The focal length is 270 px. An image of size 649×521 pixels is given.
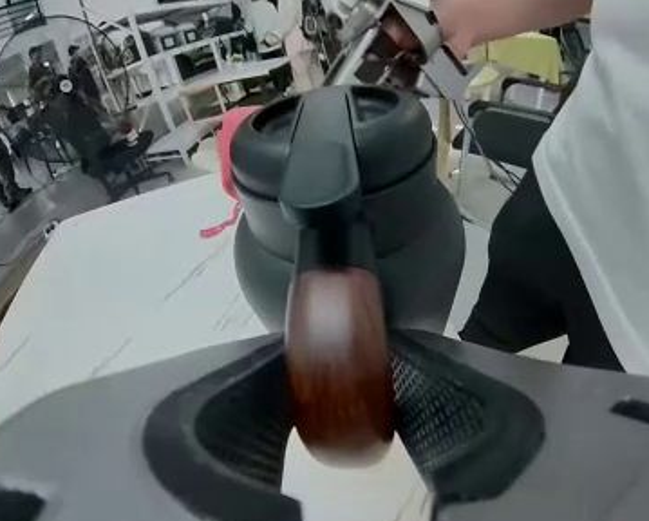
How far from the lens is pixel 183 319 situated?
317mm

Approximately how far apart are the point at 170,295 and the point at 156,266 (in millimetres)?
73

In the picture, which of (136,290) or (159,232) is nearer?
(136,290)

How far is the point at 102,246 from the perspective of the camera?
0.44 m

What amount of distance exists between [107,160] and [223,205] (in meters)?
2.02

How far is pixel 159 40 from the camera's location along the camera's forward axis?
1.80 metres

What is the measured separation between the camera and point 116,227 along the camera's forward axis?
0.48m

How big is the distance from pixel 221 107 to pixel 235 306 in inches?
88.33

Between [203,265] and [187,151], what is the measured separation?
233.1 cm

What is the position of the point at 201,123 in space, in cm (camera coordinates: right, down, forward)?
(-114.1, -119.1, 214.6)

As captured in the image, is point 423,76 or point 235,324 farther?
point 235,324

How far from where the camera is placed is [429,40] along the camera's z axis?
0.16 m

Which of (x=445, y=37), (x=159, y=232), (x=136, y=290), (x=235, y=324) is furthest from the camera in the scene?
(x=159, y=232)

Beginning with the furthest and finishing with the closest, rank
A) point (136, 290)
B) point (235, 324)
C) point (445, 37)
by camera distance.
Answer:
point (136, 290) → point (235, 324) → point (445, 37)

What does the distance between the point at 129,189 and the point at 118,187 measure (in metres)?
0.09

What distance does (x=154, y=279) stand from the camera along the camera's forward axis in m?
0.37

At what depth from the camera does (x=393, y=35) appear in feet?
0.53

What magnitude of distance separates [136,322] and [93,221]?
0.36 metres

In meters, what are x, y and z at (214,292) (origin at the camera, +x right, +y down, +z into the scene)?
(-0.138, 0.043, 0.338)

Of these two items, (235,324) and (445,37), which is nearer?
(445,37)

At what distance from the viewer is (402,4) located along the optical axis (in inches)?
5.51

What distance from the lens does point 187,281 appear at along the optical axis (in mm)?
356

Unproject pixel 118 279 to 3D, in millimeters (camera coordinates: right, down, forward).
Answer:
(-318, 43, 378)
